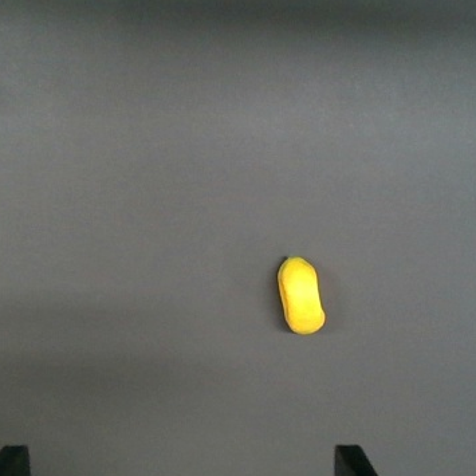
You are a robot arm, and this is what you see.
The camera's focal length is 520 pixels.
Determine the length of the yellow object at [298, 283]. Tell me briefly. It measures roughly 84 mm.
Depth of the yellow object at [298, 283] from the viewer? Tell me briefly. Around 542 mm.
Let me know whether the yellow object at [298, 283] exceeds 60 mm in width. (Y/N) N
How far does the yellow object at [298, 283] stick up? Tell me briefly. It's 53 mm tall.
